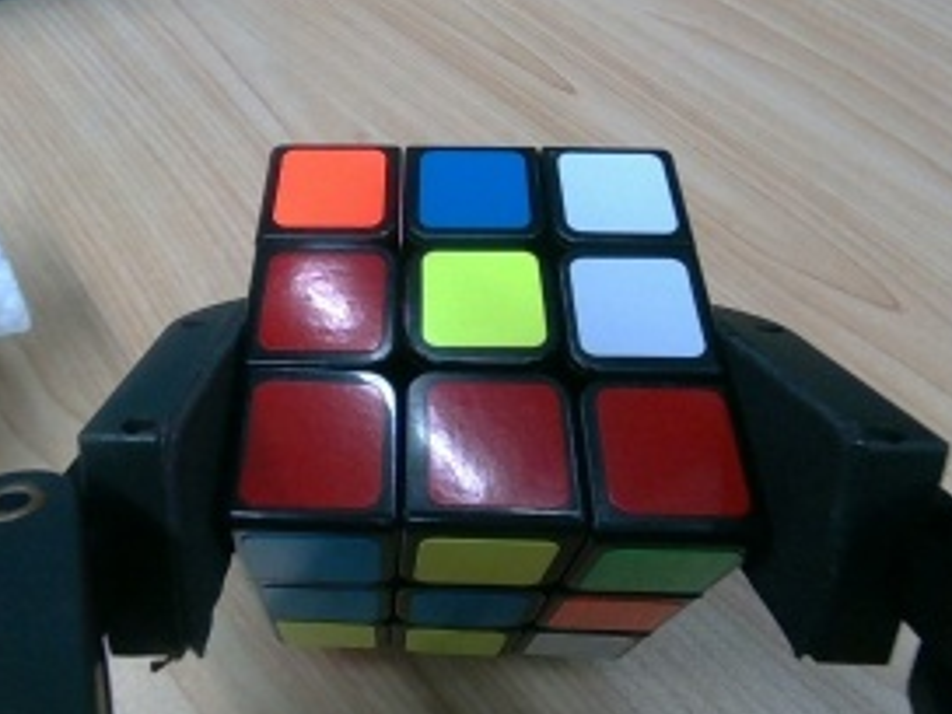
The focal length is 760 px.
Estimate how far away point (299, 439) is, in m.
0.07
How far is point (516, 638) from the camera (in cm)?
10.0
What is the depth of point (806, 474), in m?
0.07
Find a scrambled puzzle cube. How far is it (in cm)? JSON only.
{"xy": [491, 498], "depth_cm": 7.0}
